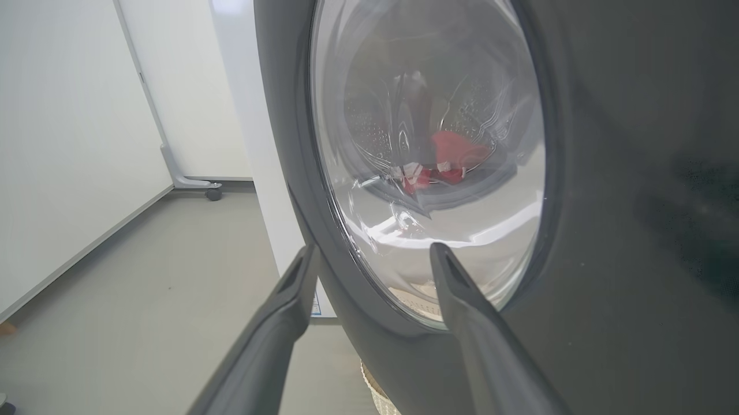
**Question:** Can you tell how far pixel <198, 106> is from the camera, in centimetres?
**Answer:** 92.3 cm

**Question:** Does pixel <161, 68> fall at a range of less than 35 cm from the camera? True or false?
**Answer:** False

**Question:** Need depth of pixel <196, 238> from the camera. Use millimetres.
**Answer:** 843 mm

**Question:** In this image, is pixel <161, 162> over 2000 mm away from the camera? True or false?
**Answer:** False

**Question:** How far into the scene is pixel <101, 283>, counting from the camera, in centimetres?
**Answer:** 69.1 cm

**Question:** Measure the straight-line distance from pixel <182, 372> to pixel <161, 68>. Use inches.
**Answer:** 34.0 in

